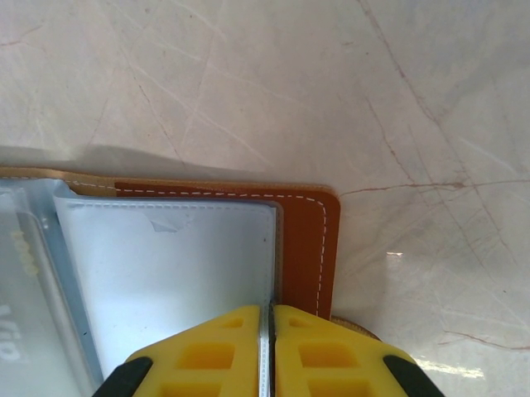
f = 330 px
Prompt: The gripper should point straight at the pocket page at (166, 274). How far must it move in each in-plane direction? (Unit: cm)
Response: 2.8 cm to the left, 1.3 cm up

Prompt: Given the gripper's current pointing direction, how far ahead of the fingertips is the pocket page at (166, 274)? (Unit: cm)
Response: 0.5 cm

